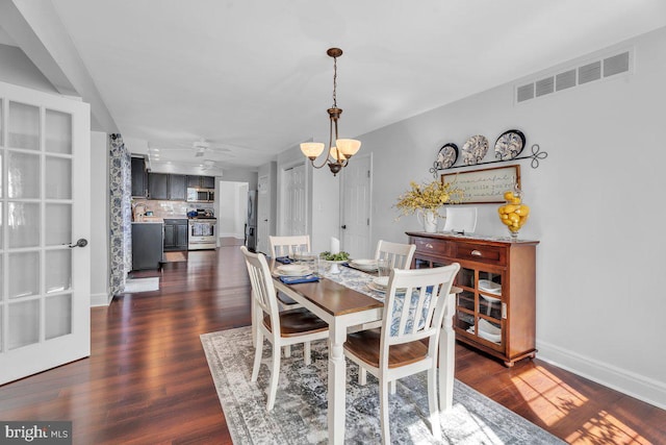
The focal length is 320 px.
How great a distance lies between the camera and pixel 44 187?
2.31m

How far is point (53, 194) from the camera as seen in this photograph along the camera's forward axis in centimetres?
240

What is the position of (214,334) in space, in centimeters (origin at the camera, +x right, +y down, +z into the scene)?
(-114, 107, 304)

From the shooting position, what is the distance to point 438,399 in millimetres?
2014

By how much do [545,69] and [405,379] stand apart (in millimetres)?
2732

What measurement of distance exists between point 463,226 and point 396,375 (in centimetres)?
209

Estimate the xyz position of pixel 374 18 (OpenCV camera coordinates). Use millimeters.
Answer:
(261, -1295, 2004)

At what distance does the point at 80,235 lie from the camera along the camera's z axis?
2.49m

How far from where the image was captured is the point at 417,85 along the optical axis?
10.1ft

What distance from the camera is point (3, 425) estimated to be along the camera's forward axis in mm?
1756

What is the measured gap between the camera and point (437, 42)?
2279 millimetres

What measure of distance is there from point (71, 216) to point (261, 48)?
77.7 inches

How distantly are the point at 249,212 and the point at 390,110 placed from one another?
20.7 ft

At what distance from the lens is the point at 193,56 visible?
101 inches

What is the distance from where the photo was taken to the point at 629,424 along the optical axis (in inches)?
72.2

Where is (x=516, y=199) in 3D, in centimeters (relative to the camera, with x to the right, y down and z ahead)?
(154, -19, 265)

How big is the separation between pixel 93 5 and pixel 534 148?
3.37m

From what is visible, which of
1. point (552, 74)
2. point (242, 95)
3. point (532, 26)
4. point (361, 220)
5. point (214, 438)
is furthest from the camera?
point (361, 220)

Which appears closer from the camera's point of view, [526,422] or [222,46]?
[526,422]

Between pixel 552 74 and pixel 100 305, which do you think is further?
pixel 100 305

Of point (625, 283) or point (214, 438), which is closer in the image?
point (214, 438)

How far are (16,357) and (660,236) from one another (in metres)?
4.41

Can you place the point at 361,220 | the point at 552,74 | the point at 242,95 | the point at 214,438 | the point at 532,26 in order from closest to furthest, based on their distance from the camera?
the point at 214,438, the point at 532,26, the point at 552,74, the point at 242,95, the point at 361,220
